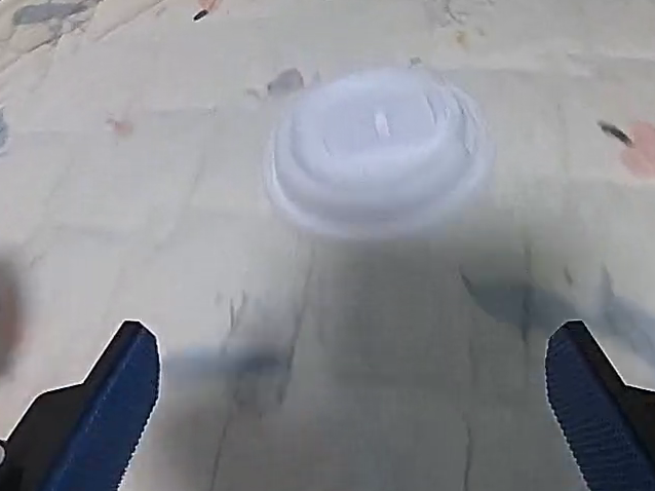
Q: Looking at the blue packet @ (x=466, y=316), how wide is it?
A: Not in view
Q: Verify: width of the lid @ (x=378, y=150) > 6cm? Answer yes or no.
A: Yes
